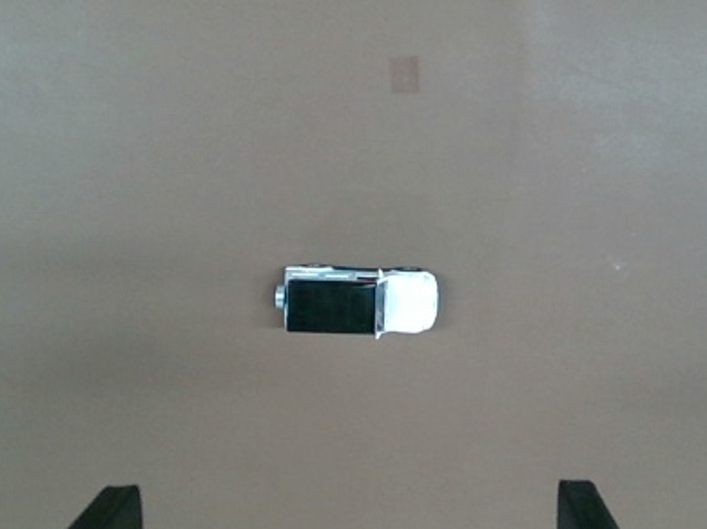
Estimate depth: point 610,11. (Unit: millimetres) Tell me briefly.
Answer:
The distance from the camera to point 610,11 is 555 mm.
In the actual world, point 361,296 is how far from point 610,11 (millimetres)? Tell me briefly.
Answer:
As the crow flies, point 361,296 to point 610,11 is 310 mm.
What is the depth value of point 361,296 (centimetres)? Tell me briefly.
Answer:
Measured from the camera, point 361,296 is 55.7 cm away.
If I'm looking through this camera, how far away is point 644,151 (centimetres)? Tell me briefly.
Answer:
Measured from the camera, point 644,151 is 57.5 cm away.
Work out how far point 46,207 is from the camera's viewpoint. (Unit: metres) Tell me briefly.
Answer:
Looking through the camera, point 46,207 is about 0.598 m away.
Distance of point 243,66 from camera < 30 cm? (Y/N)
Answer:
N
